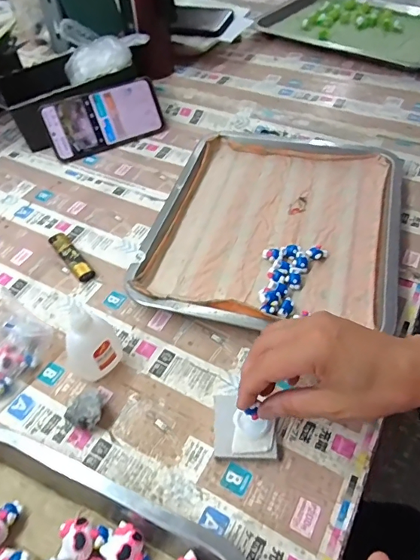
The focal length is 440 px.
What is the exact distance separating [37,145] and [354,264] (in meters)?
0.45

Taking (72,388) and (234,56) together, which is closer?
(72,388)

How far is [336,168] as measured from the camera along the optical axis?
1.815 feet

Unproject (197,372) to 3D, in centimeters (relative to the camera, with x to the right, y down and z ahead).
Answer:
(-1.1, 8.4, 39.4)

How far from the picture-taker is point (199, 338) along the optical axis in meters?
0.42

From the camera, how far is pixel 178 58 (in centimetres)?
69.8

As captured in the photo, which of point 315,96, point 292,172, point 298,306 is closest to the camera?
point 298,306

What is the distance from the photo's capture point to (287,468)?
1.108ft

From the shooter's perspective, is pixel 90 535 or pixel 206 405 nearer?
pixel 90 535

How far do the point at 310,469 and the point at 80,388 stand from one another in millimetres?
205

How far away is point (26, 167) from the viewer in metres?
0.60

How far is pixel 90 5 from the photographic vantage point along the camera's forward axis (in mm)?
655

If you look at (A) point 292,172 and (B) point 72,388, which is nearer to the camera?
(B) point 72,388

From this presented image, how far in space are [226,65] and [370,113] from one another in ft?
0.83

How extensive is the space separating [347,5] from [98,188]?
1.865 ft

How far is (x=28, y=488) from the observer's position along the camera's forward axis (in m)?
0.33

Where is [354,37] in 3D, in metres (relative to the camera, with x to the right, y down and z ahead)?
(0.241, -0.406, 0.734)

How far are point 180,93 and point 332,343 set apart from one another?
517mm

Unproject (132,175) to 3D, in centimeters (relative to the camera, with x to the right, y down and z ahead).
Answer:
(-10.3, -13.9, 58.3)

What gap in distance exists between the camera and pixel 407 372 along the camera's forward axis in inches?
11.02

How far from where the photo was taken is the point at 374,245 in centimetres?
46.8

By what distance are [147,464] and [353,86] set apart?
576 millimetres

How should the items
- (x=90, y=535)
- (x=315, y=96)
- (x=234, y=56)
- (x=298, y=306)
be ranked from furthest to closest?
(x=234, y=56) → (x=315, y=96) → (x=298, y=306) → (x=90, y=535)
